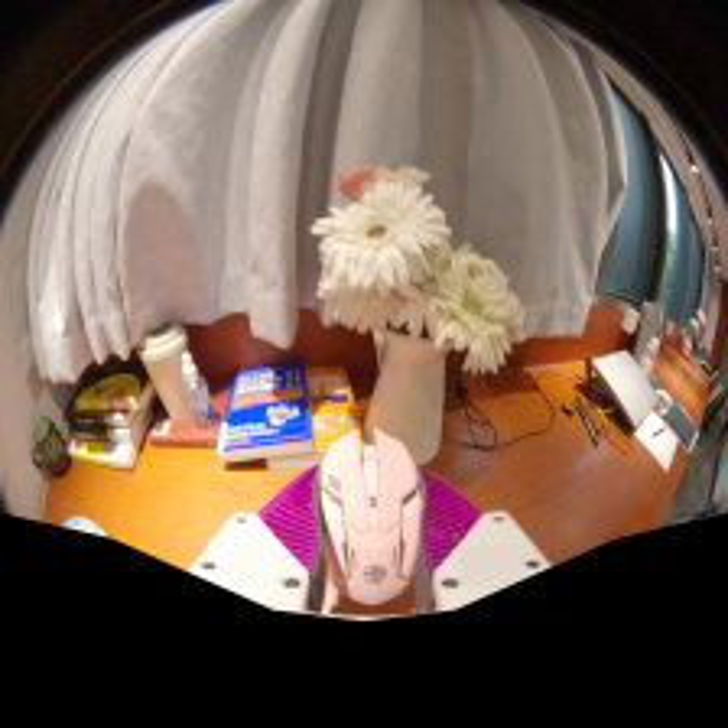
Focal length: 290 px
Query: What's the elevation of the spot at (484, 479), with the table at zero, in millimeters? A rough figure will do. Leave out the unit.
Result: 0
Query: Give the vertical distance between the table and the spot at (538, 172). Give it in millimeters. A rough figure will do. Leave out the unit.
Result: 458
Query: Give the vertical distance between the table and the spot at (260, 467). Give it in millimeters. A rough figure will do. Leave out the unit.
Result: 0
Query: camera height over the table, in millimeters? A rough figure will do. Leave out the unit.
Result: 352
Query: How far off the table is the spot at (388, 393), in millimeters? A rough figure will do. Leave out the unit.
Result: 118
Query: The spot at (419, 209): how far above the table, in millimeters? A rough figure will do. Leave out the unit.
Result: 350
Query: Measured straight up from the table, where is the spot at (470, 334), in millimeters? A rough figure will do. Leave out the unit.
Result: 252
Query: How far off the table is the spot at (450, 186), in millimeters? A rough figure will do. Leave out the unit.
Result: 401
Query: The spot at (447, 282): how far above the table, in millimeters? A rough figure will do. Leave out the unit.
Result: 285
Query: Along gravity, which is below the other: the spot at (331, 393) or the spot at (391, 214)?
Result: spot at (331, 393)
